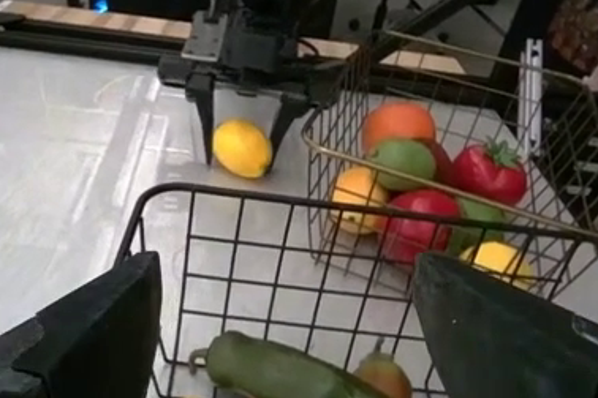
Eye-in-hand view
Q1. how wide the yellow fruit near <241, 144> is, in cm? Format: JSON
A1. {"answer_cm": 6.1}

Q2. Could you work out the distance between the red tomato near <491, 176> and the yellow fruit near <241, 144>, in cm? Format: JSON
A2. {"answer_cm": 23.2}

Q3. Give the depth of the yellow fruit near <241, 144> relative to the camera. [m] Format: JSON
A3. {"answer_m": 0.495}

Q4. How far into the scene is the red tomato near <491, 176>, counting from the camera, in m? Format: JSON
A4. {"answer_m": 0.465}

